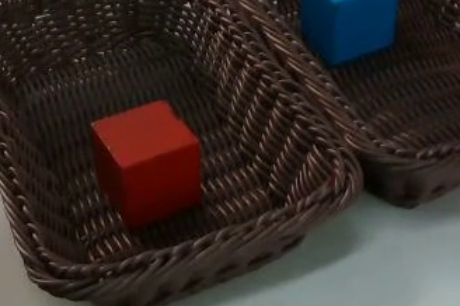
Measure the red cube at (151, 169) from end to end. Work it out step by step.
Actual size ~ 6.8 cm
Edges: (132, 110), (167, 217)
Size in pixels = sqrt((167 - 132)**2 + (217 - 110)**2) = 113 px
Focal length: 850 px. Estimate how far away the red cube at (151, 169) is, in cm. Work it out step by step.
Depth = focal length * actual size / size in pixels = 850 * 6.8 / 113 = 51.2 cm
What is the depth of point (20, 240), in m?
0.453
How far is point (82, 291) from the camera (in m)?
0.432
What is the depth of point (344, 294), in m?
0.491
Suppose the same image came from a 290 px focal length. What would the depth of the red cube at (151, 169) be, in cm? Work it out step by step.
Depth = focal length * actual size / size in pixels = 290 * 6.8 / 113 = 17.5 cm
